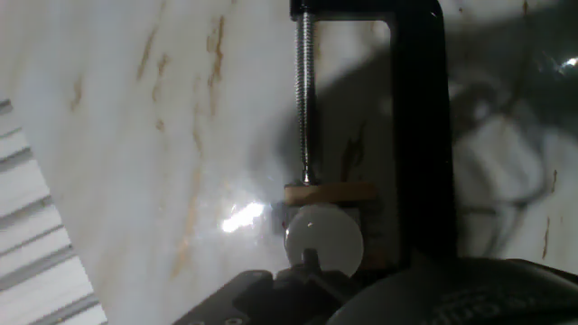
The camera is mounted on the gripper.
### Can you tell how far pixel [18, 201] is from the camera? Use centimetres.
Roughly 34.5 centimetres.

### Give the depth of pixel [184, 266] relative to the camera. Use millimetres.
I'd estimate 348 millimetres.

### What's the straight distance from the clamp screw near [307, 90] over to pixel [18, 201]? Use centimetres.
They're about 26.2 centimetres apart.

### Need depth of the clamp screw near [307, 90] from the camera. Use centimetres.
That's 35.4 centimetres.

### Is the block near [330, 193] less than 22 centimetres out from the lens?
no

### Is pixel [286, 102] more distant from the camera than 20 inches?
no

